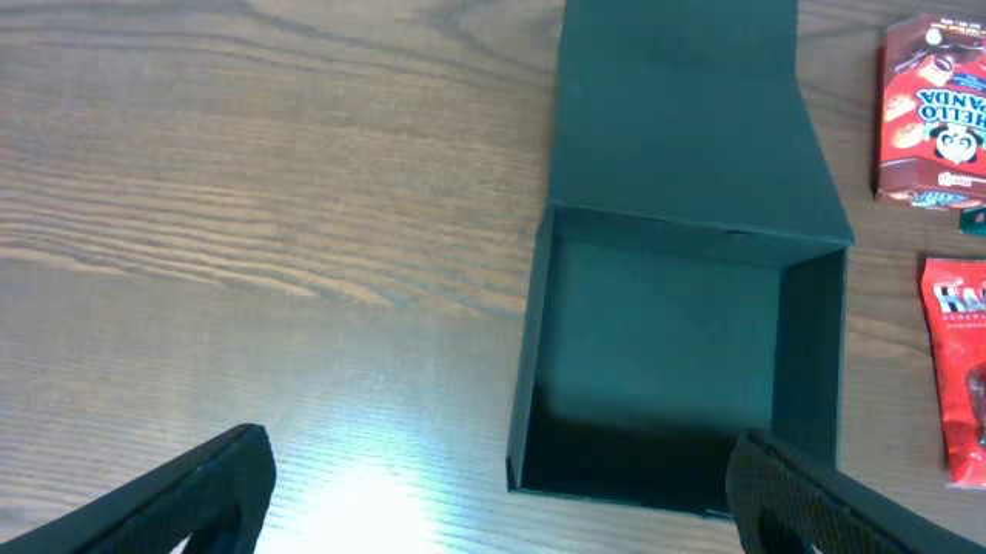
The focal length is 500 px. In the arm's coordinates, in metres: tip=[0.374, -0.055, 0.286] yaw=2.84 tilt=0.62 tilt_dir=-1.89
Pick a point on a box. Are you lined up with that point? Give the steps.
Box: at (683, 347)
Spot straight below the gripper: (489, 384)
Offset right in the image ≈ 0.151 m
Offset up in the image ≈ 0.029 m
Image right, in the arm's axes = (cos(yaw), sin(yaw)) = (cos(2.84), sin(2.84)) = (-0.955, 0.297)
Image up, in the arm's axes = (-sin(yaw), cos(yaw)) = (-0.297, -0.955)
Move = offset right · image right + offset up · image up = 0.151 · (-0.955, 0.297) + 0.029 · (-0.297, -0.955) = (-0.153, 0.017) m
Target = tip + move = (0.374, -0.055) + (-0.153, 0.017) = (0.221, -0.038) m
Distance to move = √((-0.153)² + 0.017²) = 0.154 m
Lined up (within 0.02 m)? 0.154 ≥ 0.02, so no
